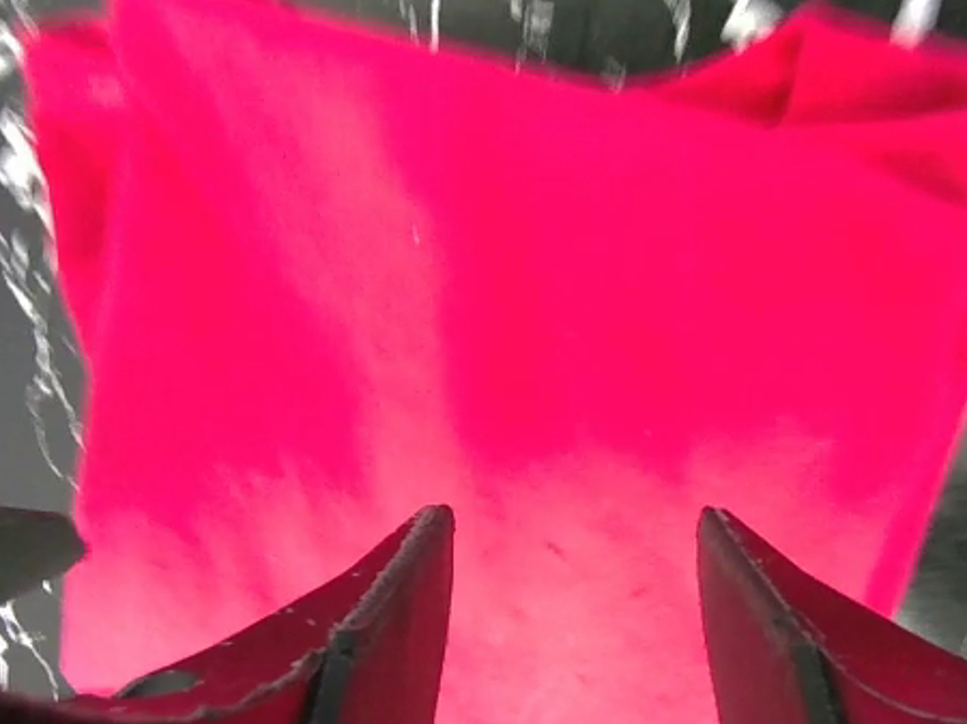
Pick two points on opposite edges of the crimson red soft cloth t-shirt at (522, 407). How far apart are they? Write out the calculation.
True span ≈ 23.9 cm
Endpoints: (63, 287), (926, 513)
Apparent span = √((926 - 63)² + (513 - 287)²) = 892 px
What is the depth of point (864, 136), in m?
0.172
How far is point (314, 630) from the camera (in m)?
0.091
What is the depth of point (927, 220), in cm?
17.2
